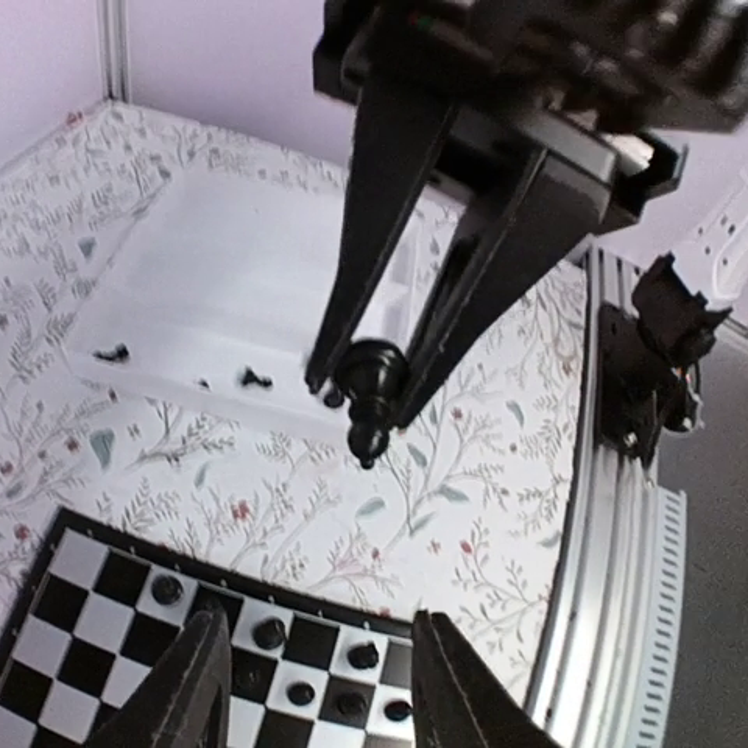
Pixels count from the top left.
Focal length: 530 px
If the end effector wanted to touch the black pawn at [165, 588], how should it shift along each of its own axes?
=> left by 3.8 in, down by 6.6 in, forward by 6.0 in
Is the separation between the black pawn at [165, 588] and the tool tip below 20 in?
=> yes
